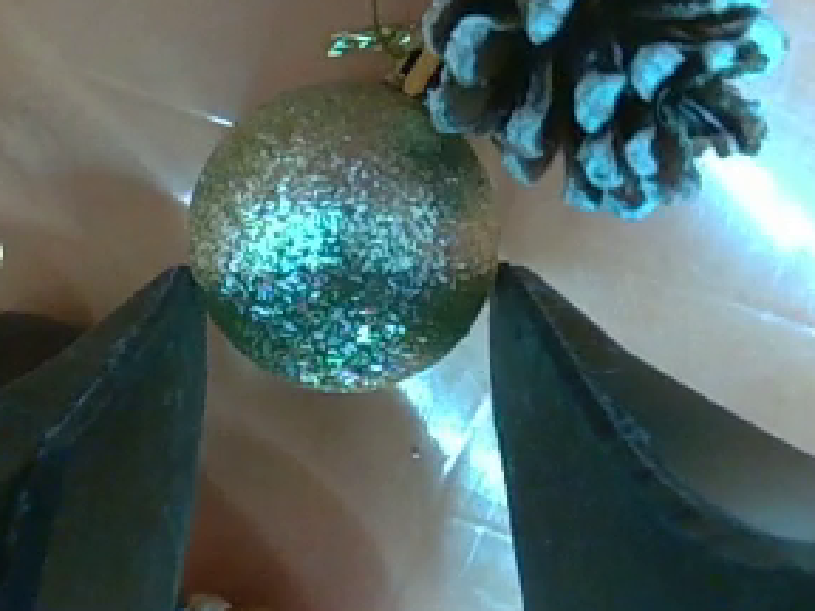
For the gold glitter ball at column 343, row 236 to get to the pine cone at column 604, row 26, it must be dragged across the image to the right.
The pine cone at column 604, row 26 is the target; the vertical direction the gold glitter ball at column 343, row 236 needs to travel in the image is up.
